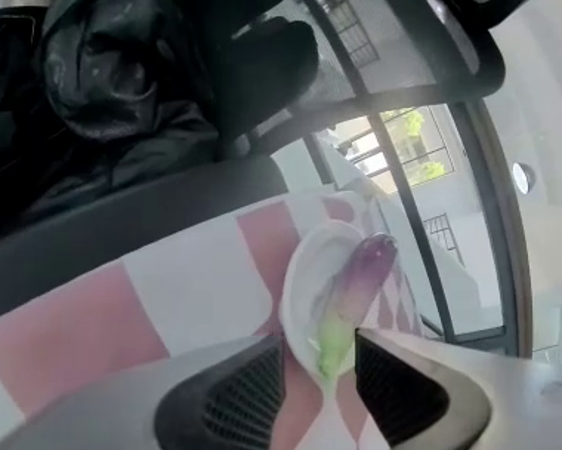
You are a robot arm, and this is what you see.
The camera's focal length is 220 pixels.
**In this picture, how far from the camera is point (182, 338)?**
90 mm

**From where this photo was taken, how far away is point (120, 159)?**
228 mm

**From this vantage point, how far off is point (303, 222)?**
185 mm

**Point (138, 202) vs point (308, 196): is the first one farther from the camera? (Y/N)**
N

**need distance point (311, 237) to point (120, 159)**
231 mm

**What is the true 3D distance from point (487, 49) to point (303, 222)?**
390 mm

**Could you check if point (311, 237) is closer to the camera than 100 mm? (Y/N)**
N

